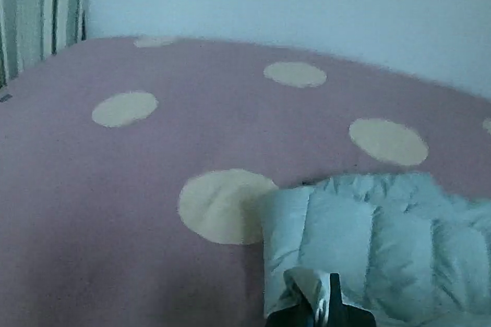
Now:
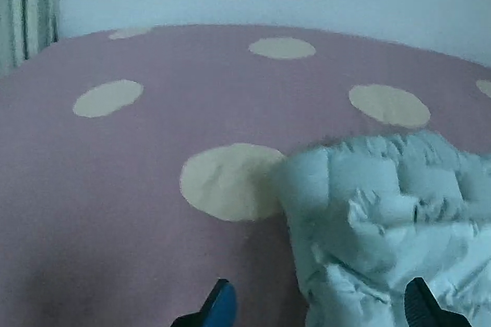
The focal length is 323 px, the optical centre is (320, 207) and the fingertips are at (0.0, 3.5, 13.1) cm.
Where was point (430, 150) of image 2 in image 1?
[416, 194]
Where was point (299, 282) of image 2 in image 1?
[264, 313]
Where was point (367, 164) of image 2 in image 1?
[345, 206]
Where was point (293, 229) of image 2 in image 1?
[267, 262]
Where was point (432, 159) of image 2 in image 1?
[415, 204]
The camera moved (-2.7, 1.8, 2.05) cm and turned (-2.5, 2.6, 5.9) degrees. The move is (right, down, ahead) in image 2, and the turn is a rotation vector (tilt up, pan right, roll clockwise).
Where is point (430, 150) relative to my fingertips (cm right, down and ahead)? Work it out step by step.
In image 1: (416, 194)
Lens distortion: too large to triangulate
Depth: about 28.7 cm
Right of the camera: about 10.3 cm
Down from the camera: about -5.3 cm
Offset = (right, down, depth) - fingertips = (10.3, -5.3, 28.7) - (0.0, 3.5, 13.1) = (10.3, -8.8, 15.6) cm
Between the fingers? no
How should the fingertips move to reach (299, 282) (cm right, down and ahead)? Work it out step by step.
In image 1: (264, 313)
Lens distortion: too large to triangulate
Depth: about 18.8 cm
Right of the camera = (x - centre x) * depth / focal length = (299 - 320) * 18.8 / 323 = -1.2 cm
Down from the camera = (y - centre y) * depth / focal length = (282 - 207) * 18.8 / 323 = 4.4 cm
Offset = (right, down, depth) - fingertips = (-1.2, 4.4, 18.8) - (0.0, 3.5, 13.1) = (-1.2, 0.9, 5.7) cm
Between the fingers? no
